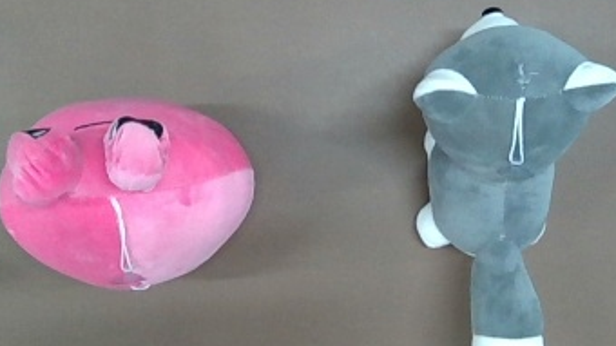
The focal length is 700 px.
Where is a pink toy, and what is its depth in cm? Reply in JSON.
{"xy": [124, 192], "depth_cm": 46.8}
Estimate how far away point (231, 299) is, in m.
0.627
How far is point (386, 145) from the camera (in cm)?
62.4
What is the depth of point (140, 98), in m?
0.621
